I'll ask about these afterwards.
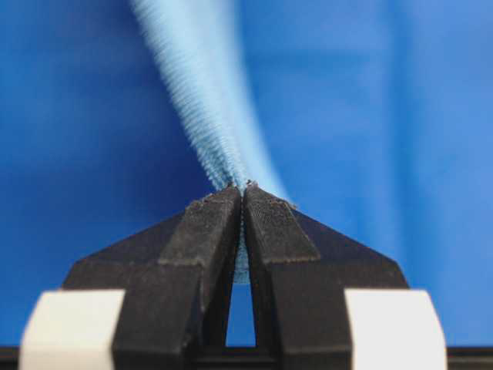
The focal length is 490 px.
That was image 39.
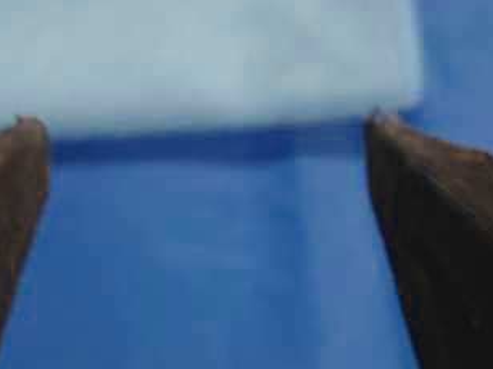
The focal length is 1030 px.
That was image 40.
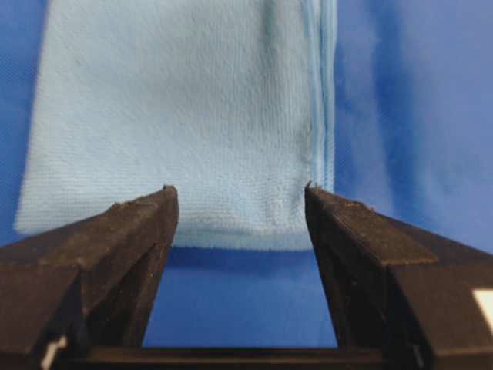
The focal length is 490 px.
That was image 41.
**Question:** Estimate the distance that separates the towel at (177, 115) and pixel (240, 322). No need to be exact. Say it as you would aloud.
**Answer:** ten centimetres

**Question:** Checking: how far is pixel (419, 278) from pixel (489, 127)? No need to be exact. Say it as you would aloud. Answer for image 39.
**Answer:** nine centimetres

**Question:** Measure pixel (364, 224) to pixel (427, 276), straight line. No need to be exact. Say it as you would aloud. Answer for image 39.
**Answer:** four centimetres

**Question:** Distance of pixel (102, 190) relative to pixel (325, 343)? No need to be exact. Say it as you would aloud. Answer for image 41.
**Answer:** eleven centimetres

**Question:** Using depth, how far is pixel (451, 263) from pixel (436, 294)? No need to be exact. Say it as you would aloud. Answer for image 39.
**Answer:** two centimetres

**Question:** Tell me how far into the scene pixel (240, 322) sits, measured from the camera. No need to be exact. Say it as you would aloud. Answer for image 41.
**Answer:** twenty centimetres

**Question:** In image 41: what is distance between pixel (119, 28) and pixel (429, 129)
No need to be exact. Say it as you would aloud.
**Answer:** fifteen centimetres

